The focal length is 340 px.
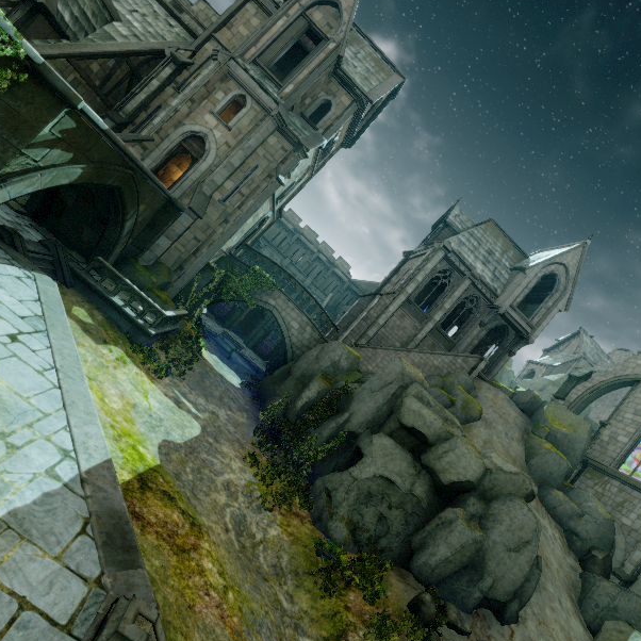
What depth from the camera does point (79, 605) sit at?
449cm

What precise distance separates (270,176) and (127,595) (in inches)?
749

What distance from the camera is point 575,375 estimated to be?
2773 cm

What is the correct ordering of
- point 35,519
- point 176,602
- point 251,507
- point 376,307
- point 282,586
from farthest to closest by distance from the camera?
point 376,307 → point 251,507 → point 282,586 → point 176,602 → point 35,519

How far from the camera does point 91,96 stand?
18578 mm

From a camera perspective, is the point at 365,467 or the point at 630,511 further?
the point at 630,511

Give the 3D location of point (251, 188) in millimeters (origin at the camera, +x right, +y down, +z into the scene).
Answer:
(-3960, -7643, 19676)

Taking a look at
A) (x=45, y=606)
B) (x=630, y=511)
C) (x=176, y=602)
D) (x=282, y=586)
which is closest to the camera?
(x=45, y=606)

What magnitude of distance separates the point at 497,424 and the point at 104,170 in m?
24.0

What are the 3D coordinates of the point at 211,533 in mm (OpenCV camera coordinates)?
(-2868, 5622, 9192)

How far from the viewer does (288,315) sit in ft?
77.5

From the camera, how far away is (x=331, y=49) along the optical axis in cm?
1926

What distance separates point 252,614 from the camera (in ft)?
26.8

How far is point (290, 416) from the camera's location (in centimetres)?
1972

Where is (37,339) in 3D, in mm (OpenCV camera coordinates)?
(-6834, 440, 8422)

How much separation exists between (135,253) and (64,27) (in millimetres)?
10462

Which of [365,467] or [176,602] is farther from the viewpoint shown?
[365,467]

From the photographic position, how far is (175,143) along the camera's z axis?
18.6 meters

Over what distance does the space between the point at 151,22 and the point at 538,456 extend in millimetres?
34963

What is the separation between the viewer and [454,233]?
3234cm

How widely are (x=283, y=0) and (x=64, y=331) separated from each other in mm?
21333

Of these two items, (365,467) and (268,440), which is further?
(268,440)

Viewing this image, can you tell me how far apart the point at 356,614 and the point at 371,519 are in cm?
370
